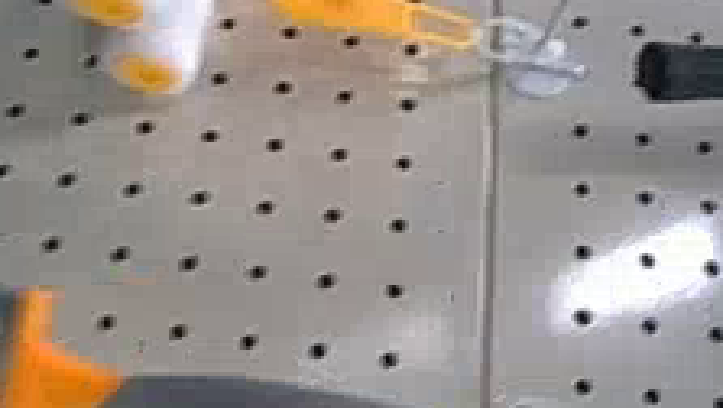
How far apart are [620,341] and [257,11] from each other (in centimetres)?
21.8

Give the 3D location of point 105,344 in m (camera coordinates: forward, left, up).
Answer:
(0.273, 0.103, -0.057)

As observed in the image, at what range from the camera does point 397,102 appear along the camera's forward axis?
12.92 inches

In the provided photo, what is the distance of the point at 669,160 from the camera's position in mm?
342

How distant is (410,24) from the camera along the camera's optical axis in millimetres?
313

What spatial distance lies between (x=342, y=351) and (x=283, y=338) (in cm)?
2.4

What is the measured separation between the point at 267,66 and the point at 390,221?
0.091 meters

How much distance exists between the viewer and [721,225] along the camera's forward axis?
0.336m

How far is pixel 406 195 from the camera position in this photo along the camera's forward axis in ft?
1.034

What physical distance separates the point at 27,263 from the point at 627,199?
0.863 ft

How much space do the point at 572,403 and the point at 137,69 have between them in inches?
8.85

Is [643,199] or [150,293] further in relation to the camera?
[643,199]

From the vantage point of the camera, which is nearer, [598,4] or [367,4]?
[367,4]

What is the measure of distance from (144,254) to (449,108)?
0.501 feet

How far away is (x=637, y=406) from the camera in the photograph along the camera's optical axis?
0.303m

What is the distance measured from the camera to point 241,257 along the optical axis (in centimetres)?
29.4

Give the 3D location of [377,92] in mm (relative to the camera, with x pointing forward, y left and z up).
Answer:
(328, -6, 51)

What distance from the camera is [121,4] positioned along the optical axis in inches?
9.14

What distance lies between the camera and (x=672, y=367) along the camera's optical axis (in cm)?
31.1

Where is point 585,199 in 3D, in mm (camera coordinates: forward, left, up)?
(329, -98, 2)
